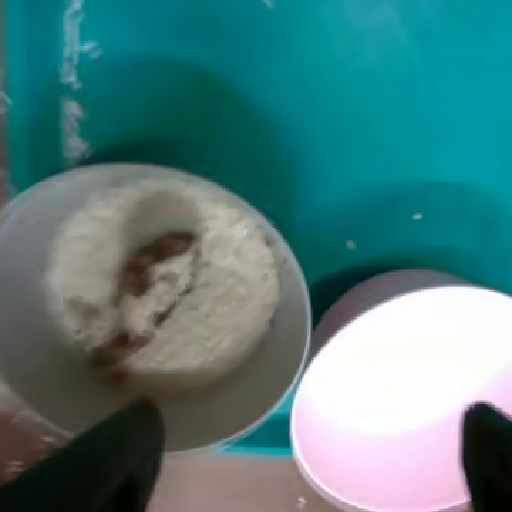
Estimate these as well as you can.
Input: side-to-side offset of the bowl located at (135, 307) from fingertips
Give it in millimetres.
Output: 71 mm to the left, approximately.
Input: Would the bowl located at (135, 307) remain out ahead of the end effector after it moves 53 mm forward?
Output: yep
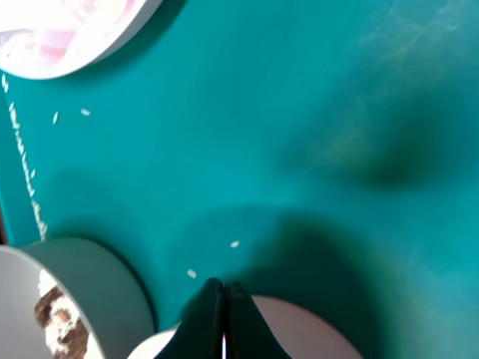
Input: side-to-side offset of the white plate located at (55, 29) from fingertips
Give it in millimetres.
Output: 88 mm to the left, approximately.
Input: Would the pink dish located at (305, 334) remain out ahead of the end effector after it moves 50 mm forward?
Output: nope
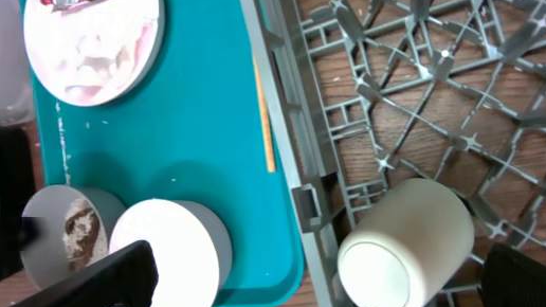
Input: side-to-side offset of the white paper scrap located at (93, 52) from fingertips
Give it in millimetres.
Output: 251 mm to the left, approximately.
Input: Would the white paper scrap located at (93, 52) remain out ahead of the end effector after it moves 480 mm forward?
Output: nope
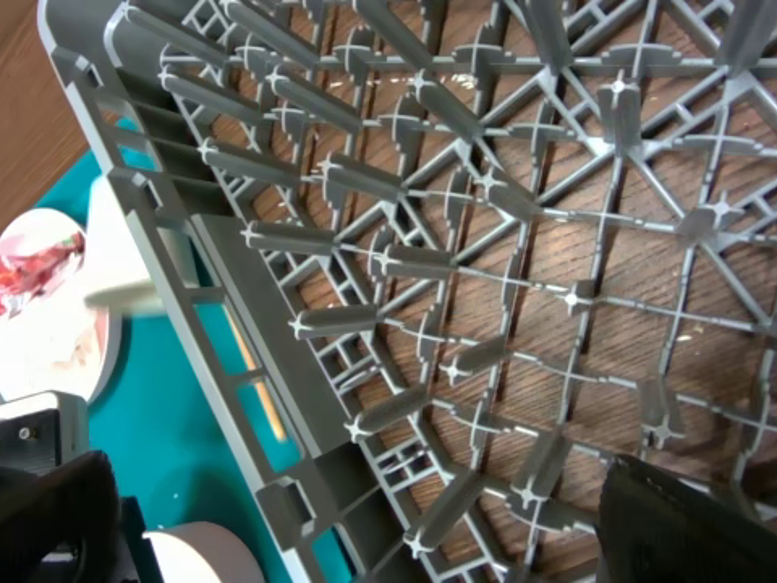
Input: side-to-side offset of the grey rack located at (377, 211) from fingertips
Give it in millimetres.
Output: 11 mm to the right, approximately.
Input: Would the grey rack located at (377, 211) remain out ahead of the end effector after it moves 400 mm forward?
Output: nope
